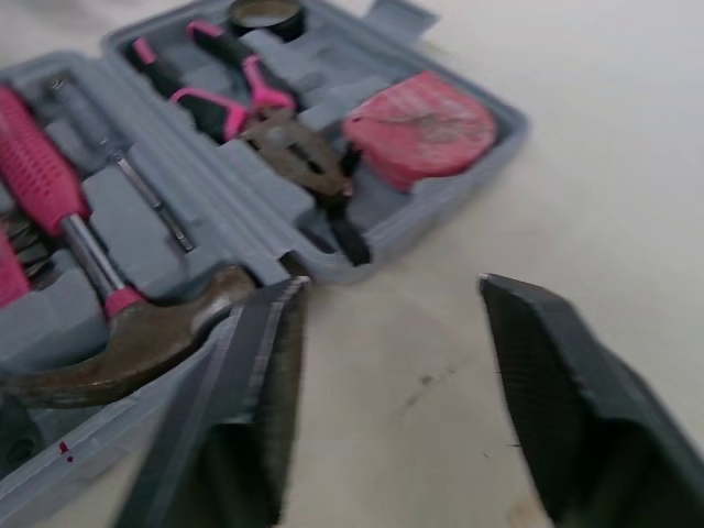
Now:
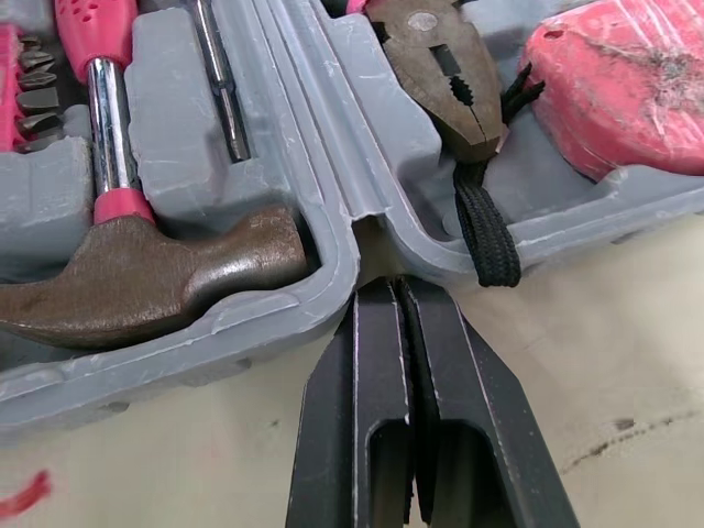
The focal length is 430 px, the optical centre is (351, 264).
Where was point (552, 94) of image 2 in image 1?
[369, 153]
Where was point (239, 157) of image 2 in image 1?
[189, 248]
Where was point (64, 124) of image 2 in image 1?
[55, 266]
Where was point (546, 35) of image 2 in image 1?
[353, 121]
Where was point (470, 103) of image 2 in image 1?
[323, 173]
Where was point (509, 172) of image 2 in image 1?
[362, 204]
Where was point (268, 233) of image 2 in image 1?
[230, 281]
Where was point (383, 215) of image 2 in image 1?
[293, 250]
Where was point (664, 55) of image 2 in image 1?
[421, 115]
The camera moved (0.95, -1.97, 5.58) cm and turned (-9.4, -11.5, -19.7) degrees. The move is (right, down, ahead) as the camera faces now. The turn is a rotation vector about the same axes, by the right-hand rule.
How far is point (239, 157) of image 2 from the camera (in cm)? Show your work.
Match in image 1: (189, 248)
Lens distortion: small
Corrected for the turn = (189, 248) rotated by (9.4, 11.5, 19.7) degrees = (303, 142)
Shift in x = 303 - 239 = 64 px
Pixels from centre = 303 - 351 = -48 px
Depth = (focal length × move right - pixels from centre × move ahead) / shift = (430 × 0.95 - (-48) × 5.58) / 64 = (408.5 - (-267.84)) / 64 = 676.34 / 64 = 10.6 cm
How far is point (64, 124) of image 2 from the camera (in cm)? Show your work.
Match in image 1: (55, 266)
Lens distortion: small
Corrected for the turn = (55, 266) rotated by (9.4, 11.5, 19.7) degrees = (187, 120)
Shift in x = 187 - 64 = 123 px
Pixels from centre = 187 - 351 = -164 px
Depth = (focal length × move right - pixels from centre × move ahead) / shift = (430 × 0.95 - (-164) × 5.58) / 123 = (408.5 - (-915.12)) / 123 = 1323.62 / 123 = 10.8 cm
